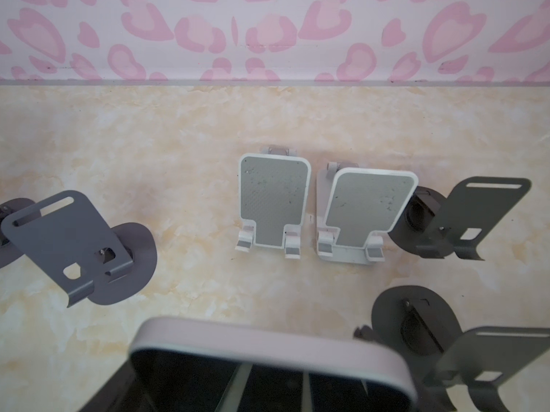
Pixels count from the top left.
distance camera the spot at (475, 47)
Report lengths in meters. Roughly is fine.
0.37 m
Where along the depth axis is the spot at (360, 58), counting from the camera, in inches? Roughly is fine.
15 in
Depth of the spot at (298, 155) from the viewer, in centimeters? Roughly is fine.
33 cm
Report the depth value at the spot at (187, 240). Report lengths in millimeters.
275 mm
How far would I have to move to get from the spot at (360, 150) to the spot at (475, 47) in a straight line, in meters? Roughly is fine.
0.23 m
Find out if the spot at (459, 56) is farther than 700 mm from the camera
No
